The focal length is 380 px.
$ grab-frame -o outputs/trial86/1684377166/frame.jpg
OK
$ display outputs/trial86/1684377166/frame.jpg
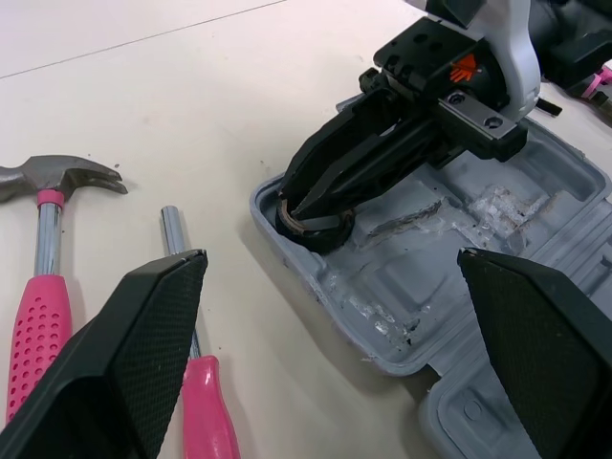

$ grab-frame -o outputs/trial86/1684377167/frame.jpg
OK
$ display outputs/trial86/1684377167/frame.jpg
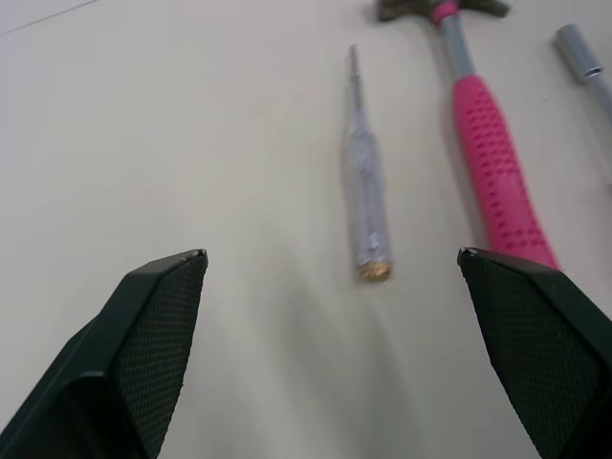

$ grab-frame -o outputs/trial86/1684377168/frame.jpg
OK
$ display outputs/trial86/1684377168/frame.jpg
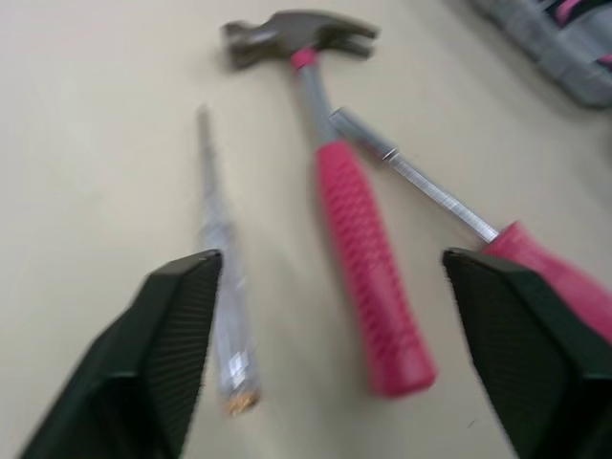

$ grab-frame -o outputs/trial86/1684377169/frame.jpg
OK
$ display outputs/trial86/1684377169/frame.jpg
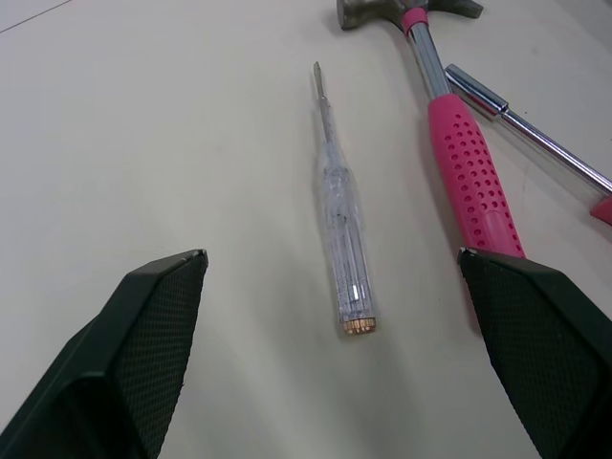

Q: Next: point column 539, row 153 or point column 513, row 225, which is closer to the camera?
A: Point column 513, row 225
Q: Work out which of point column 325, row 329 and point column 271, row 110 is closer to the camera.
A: Point column 325, row 329
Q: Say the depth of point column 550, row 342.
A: About 6.5 centimeters
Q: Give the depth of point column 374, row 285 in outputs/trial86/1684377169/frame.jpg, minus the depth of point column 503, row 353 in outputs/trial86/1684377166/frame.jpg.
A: 6.6 centimeters
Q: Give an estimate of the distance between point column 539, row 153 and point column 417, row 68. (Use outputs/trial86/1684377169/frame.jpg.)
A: About 7.1 centimeters
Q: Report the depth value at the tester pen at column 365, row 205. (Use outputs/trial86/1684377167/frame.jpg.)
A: About 15.5 centimeters
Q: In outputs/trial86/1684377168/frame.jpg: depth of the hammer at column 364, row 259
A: About 14.7 centimeters
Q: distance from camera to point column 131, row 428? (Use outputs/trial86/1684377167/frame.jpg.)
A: About 6.1 centimeters
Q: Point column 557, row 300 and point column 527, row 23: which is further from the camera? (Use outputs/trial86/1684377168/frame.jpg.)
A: Point column 527, row 23
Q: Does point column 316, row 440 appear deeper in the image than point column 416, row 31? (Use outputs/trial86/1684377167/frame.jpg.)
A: No
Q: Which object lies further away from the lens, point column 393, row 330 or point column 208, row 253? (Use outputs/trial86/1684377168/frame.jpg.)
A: Point column 393, row 330
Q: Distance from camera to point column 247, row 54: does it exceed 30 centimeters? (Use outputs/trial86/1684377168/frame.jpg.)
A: No
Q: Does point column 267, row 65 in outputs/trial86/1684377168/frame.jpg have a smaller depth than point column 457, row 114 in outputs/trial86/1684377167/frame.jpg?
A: No
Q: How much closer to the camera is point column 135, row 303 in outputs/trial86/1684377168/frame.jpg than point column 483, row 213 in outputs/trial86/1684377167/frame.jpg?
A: 8.4 centimeters
